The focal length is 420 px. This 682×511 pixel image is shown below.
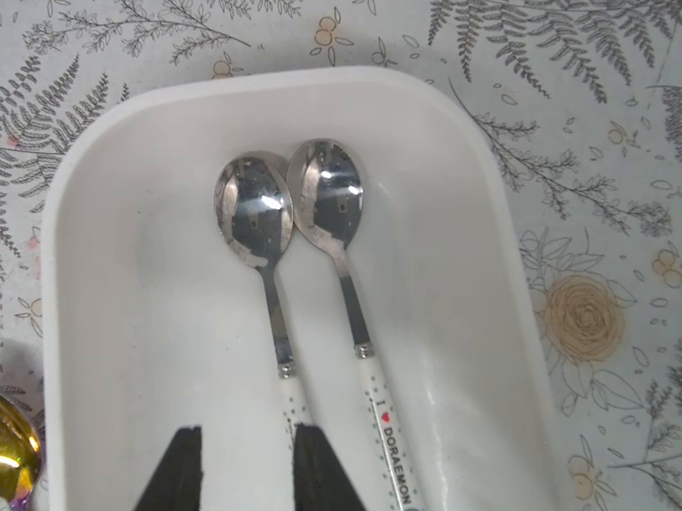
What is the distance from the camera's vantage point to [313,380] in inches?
8.01

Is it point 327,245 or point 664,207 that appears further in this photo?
point 664,207

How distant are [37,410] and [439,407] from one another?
0.184 metres

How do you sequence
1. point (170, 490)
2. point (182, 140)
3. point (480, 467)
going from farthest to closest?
1. point (480, 467)
2. point (182, 140)
3. point (170, 490)

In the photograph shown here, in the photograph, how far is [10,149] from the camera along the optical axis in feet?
0.583

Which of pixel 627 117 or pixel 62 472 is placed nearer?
pixel 62 472

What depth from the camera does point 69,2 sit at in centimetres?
18.9

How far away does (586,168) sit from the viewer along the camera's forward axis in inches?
9.84

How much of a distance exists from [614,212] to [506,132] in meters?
0.065

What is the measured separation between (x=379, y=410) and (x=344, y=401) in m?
0.016

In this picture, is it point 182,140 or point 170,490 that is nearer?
point 170,490

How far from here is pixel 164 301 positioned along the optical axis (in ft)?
0.621

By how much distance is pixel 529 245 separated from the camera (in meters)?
0.238

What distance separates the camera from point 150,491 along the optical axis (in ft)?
0.236

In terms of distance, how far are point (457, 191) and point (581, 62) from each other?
13.6cm

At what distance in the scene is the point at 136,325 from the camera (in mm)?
186

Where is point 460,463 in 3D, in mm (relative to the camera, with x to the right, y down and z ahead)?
(48, 83, 209)

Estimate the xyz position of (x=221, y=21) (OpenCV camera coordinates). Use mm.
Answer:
(-64, -119, 209)

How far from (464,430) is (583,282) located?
9.7cm

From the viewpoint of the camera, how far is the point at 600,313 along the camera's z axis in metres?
0.244

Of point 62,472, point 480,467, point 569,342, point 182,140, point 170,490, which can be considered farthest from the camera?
point 569,342

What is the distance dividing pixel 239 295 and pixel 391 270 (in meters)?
0.074

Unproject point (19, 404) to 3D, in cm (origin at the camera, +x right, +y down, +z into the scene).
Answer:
(-14.8, 6.5, 17.3)
